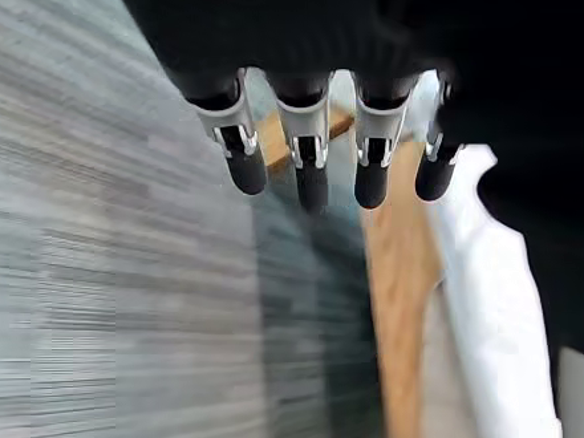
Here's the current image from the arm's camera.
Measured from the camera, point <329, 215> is 0.941 meters away.
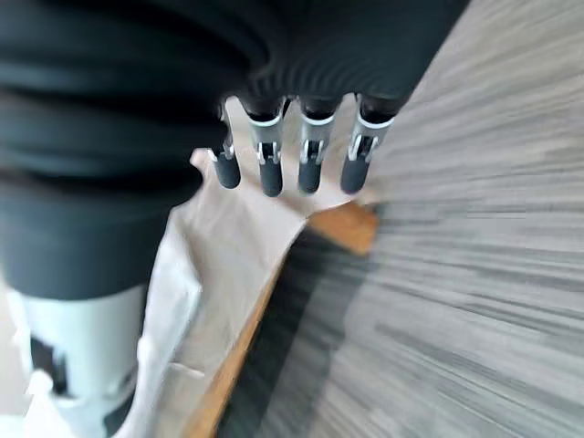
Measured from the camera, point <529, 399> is 0.404 meters away.
